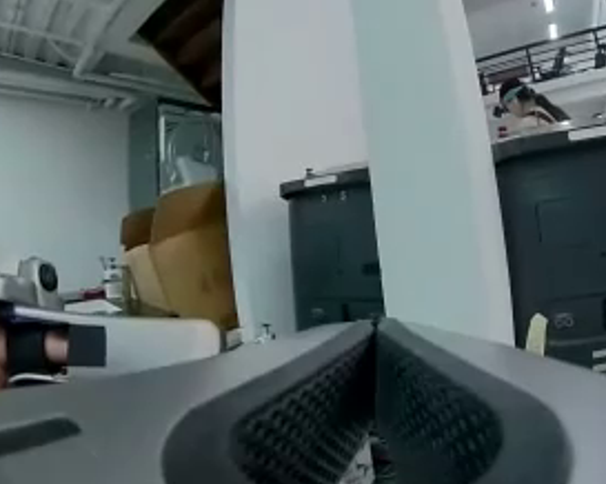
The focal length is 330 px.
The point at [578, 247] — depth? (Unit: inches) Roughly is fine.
26 in
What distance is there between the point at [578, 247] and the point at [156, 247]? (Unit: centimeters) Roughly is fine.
144 cm
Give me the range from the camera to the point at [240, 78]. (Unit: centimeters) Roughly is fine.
134 cm
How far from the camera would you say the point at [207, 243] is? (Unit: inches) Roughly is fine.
59 in
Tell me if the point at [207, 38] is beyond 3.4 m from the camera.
no
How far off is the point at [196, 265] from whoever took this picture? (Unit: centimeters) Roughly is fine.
147 cm
